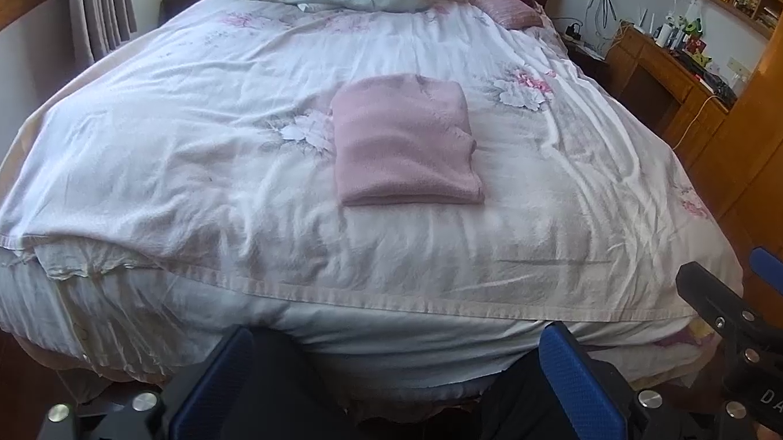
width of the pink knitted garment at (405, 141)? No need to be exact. Close to 224 mm.
